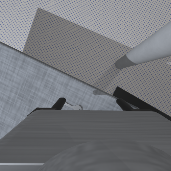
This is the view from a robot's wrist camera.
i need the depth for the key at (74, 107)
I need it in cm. about 20.7 centimeters
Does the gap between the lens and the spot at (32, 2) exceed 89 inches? no
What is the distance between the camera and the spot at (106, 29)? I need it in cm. about 84.7 centimeters
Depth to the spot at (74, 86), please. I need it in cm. about 20.5 centimeters
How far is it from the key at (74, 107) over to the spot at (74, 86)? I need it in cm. about 4.7 centimeters
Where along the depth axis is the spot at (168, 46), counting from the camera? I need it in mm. about 225 millimeters
